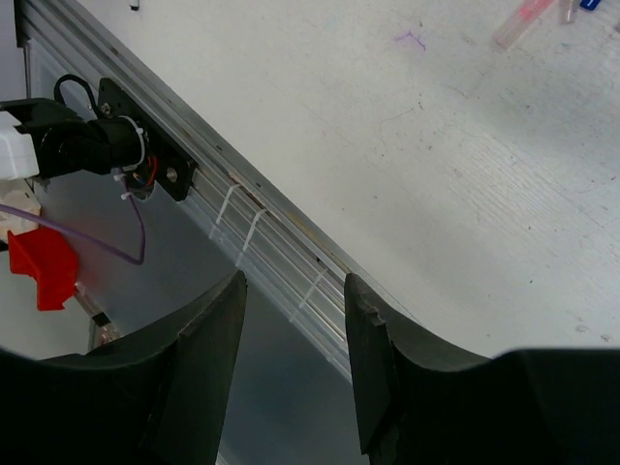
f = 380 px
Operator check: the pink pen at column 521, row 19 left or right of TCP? Looks like right.
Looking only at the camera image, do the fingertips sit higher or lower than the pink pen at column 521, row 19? In the camera image, the fingertips appear lower than the pink pen at column 521, row 19.
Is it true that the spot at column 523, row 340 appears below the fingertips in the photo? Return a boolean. True.
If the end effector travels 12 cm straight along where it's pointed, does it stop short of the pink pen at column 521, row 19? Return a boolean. true
